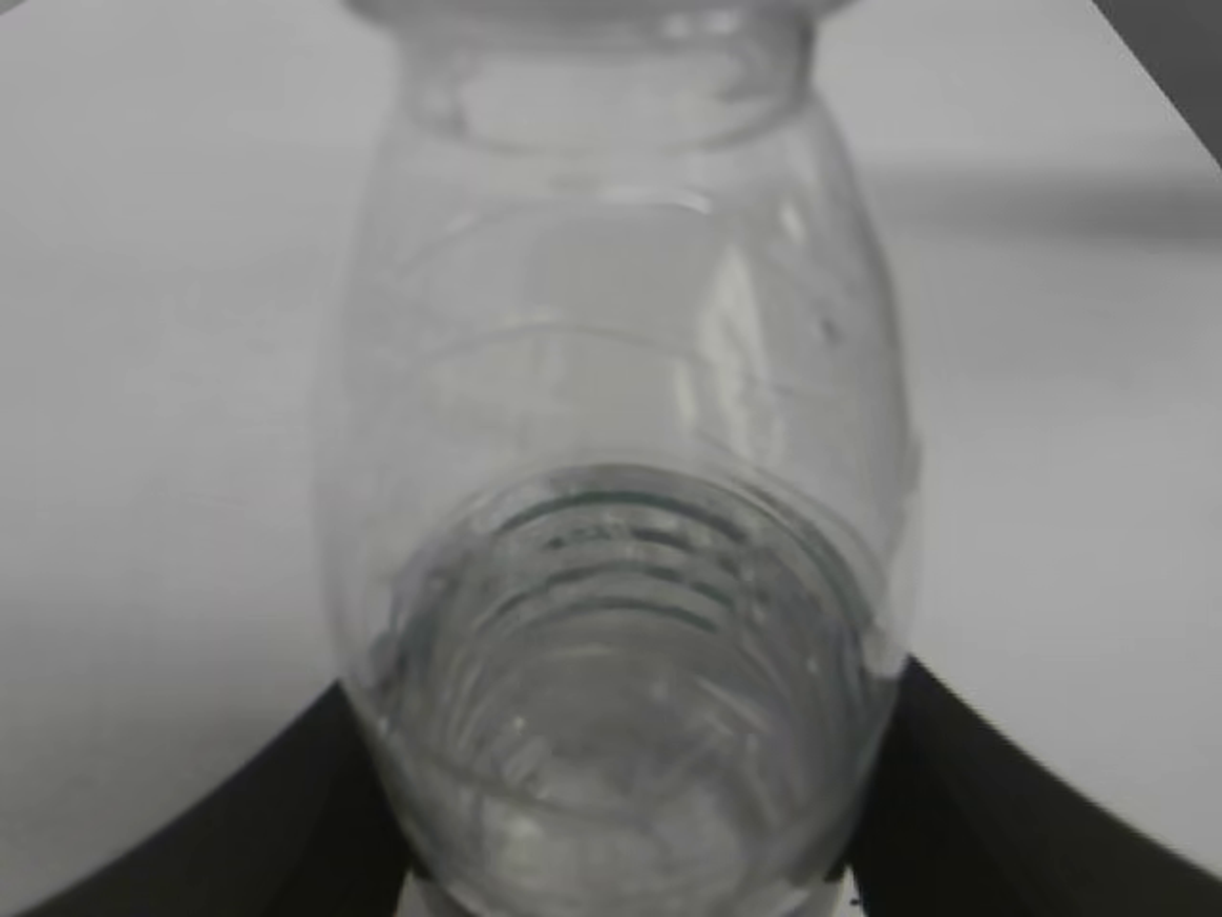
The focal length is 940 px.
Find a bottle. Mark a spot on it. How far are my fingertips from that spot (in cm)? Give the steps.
Where the fingertips would meet: pixel (632, 704), depth ≈ 12.0 cm
Bottle: pixel (617, 453), depth ≈ 24.3 cm
Forward = object depth - fingertip depth = 24.3 - 12.0 = 12.3 cm
Right of the fingertips ≈ -0.1 cm
Down from the fingertips ≈ -2.8 cm
Distance = √(forward² + right² + down²) = √(12.3² + (-0.1)² + (-2.8)²) = 12.6 cm
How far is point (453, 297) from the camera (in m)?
0.302
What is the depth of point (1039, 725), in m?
0.186
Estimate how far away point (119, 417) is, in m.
0.260
